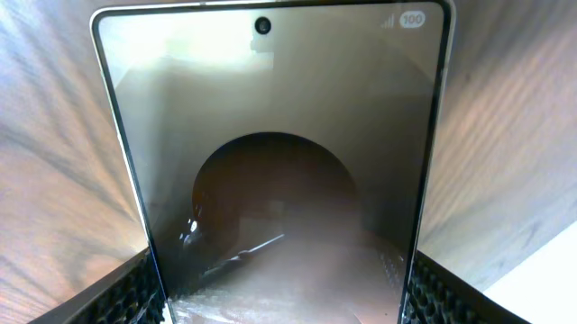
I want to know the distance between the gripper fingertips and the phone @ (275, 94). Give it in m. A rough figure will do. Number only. 0.06
